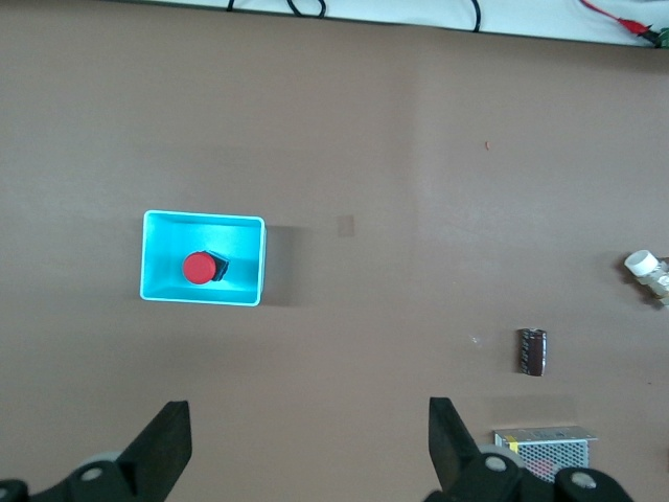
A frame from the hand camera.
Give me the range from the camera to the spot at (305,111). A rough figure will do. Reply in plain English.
56 centimetres from the camera.

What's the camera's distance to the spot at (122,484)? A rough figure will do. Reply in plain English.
Around 10 centimetres.

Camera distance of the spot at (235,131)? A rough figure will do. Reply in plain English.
I'd say 56 centimetres.

